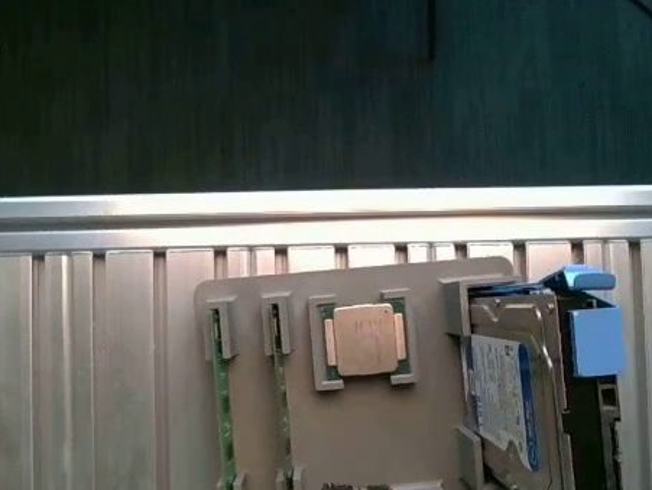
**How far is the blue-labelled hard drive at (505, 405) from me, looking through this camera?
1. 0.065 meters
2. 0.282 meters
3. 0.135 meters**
2.

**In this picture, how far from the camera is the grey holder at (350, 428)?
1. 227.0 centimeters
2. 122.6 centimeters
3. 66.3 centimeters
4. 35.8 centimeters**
4.

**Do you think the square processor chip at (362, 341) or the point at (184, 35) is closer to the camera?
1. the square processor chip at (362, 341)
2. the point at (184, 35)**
1.

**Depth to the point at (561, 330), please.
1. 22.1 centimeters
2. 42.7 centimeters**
1.

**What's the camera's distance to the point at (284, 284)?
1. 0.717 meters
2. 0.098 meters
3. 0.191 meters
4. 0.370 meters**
4.

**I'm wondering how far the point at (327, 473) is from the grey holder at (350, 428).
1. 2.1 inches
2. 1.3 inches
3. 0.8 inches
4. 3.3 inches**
2.

